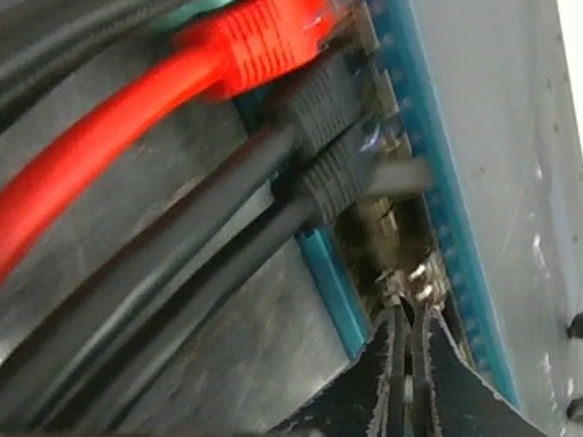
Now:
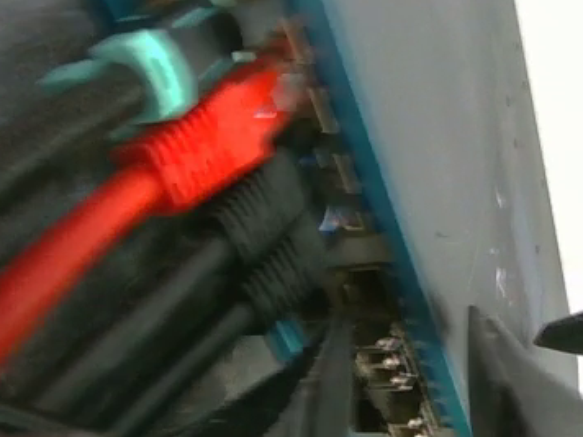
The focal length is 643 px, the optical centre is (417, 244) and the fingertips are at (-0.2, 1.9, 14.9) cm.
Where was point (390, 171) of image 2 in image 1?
[435, 92]
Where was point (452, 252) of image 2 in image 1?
[493, 199]
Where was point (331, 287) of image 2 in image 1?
[368, 218]
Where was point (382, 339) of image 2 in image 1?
[421, 265]
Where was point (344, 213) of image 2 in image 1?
[391, 133]
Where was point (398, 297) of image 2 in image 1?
[438, 225]
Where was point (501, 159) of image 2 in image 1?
[542, 136]
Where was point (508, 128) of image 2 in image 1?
[548, 109]
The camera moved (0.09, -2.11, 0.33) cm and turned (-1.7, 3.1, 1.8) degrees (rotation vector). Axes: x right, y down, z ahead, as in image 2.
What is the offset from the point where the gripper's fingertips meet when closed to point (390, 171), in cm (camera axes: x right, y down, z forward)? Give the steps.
In image 1: (435, 92)
Lens distortion: small
Without the rotation = (435, 92) rotated by (1.7, -3.1, -1.8) degrees = (395, 72)
Shift in y = 72 - 171 = -99 px
Pixels from centre = 72 - 244 = -172 px
Depth = (focal length * move down - pixels from centre * move ahead) / shift = (643 * (-2.11) - (-172) * 0.33) / (-99) = (-1356.73 - (-56.76)) / (-99) = -1299.97 / (-99) = 13.1 cm
Right of the camera = (x - centre x) * depth / focal length = (390 - 417) * 13.1 / 643 = -0.6 cm
Down from the camera = (y - centre y) * depth / focal length = (171 - 244) * 13.1 / 643 = -1.5 cm
Offset = (right, down, depth) - fingertips = (-0.6, -1.5, 13.1) - (-0.2, 1.9, 14.9) = (-0.4, -3.4, -1.8) cm
Between the fingers? no
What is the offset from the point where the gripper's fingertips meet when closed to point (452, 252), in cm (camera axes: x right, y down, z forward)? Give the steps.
In image 1: (493, 199)
Lens distortion: small
Without the rotation = (493, 199) rotated by (1.7, -3.1, -1.8) degrees = (456, 178)
Shift in y = 178 - 252 = -74 px
Pixels from centre = 178 - 244 = -66 px
Depth = (focal length * move down - pixels from centre * move ahead) / shift = (643 * (-2.11) - (-66) * 0.33) / (-74) = (-1356.73 - (-21.78)) / (-74) = -1334.95 / (-74) = 18.0 cm
Right of the camera = (x - centre x) * depth / focal length = (452 - 417) * 18.0 / 643 = 1.0 cm
Down from the camera = (y - centre y) * depth / focal length = (252 - 244) * 18.0 / 643 = 0.2 cm
Offset = (right, down, depth) - fingertips = (1.0, 0.2, 18.0) - (-0.2, 1.9, 14.9) = (1.2, -1.7, 3.1) cm
Between the fingers? no
